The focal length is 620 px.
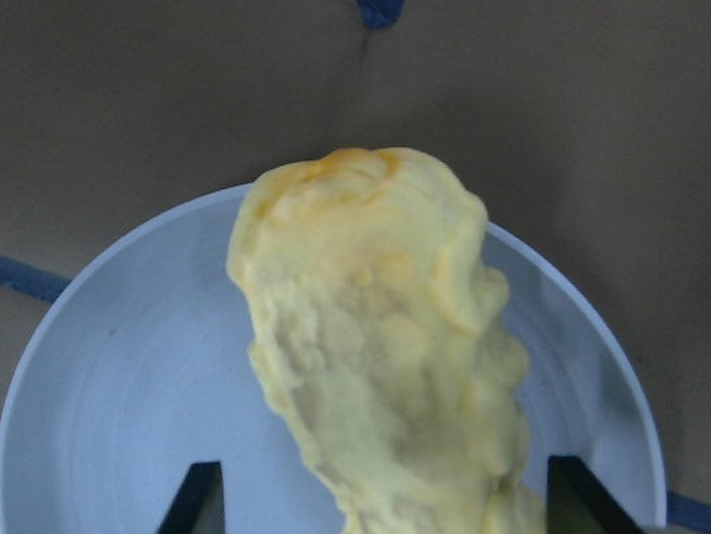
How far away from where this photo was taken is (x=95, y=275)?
0.181 metres

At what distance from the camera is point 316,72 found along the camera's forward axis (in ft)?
0.653

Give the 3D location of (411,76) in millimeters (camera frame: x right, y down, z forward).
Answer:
(18, -61, 197)

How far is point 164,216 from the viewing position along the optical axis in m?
0.178

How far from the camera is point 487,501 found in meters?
0.149

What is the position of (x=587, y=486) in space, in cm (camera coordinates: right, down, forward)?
(5.1, 4.8, 13.9)

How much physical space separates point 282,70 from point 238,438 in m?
0.123

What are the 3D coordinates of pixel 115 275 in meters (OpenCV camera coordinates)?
(-0.073, 0.003, 0.186)

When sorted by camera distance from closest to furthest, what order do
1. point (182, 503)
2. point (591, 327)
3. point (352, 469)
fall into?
point (182, 503), point (352, 469), point (591, 327)

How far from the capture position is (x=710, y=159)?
194 mm

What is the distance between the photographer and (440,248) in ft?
0.455

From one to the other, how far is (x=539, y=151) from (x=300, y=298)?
9.7cm

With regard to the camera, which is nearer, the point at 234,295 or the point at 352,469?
the point at 352,469

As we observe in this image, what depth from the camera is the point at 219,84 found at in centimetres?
20.2

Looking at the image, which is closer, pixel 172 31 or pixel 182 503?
pixel 182 503

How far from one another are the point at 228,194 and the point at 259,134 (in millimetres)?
36

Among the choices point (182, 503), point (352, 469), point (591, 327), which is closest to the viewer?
point (182, 503)

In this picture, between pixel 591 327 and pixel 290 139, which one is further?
pixel 290 139

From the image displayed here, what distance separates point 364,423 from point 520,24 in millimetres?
131

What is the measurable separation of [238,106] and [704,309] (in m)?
0.163

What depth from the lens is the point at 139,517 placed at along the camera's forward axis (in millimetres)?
211

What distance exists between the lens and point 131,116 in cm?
20.4

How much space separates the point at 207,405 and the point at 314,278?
8.7 centimetres
